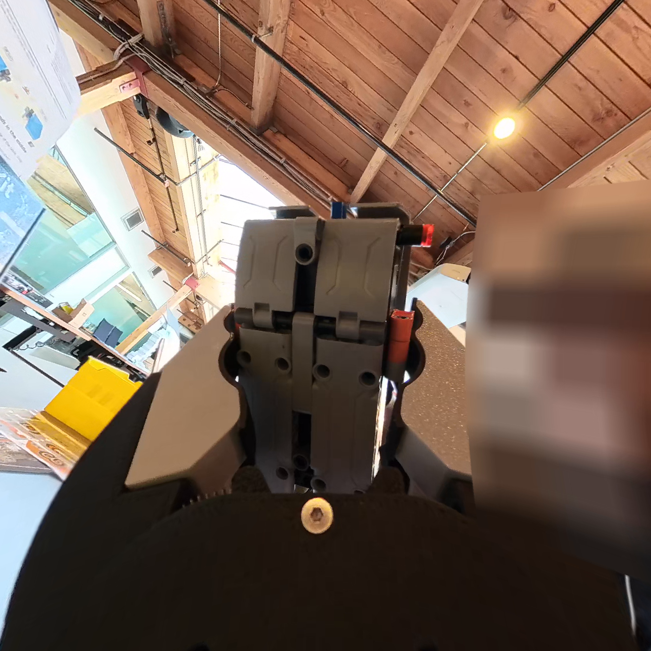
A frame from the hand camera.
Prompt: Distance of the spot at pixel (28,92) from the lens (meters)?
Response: 0.35

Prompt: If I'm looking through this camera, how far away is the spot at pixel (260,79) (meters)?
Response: 2.38

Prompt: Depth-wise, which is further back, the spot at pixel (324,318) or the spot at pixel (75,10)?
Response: spot at pixel (75,10)

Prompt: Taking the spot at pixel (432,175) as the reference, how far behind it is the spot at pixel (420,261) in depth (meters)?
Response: 0.56

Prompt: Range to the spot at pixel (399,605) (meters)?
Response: 0.04

